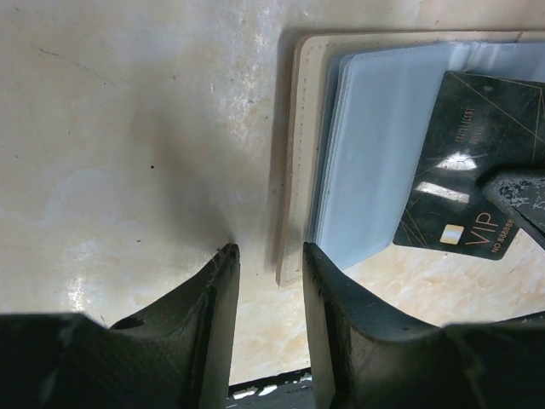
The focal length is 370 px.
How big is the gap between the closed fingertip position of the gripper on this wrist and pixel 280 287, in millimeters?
35

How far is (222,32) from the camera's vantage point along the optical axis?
0.105 meters

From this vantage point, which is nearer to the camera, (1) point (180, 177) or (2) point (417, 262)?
(1) point (180, 177)

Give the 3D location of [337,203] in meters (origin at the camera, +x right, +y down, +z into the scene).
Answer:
(0.027, -0.001, 0.152)

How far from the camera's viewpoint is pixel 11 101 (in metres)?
0.093

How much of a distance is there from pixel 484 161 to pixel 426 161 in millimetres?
24

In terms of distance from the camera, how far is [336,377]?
73mm

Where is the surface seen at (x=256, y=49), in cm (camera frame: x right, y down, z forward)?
(-0.5, -4.7, 11.2)

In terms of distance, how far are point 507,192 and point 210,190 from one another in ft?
0.413

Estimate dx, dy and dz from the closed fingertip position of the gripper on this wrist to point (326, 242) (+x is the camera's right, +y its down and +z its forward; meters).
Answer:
(0.025, -0.003, 0.012)

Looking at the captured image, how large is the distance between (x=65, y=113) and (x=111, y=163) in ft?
0.062

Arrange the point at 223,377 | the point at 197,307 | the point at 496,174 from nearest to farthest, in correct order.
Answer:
the point at 197,307, the point at 223,377, the point at 496,174

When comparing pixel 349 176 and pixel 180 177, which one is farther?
pixel 349 176

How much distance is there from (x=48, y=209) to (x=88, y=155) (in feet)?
0.071

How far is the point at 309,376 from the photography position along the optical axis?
9.42 inches

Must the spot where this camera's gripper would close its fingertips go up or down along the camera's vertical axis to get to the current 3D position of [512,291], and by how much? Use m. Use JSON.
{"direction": "down", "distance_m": 0.055}

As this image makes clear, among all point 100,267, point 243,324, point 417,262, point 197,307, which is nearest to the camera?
point 197,307

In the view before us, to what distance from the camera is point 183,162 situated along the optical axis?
122mm

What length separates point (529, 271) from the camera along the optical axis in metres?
0.301

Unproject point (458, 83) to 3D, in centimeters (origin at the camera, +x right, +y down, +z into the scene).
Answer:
(7.3, -4.8, 14.5)

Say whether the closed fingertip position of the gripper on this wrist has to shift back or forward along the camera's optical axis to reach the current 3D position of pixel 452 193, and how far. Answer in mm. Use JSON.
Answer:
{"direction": "forward", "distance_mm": 21}

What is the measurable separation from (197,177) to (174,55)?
4.1 cm

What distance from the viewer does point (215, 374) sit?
0.089m

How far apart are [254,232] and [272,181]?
2.3cm

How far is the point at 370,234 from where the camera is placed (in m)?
0.174

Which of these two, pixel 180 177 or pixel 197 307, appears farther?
pixel 180 177

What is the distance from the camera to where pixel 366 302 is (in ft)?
0.289
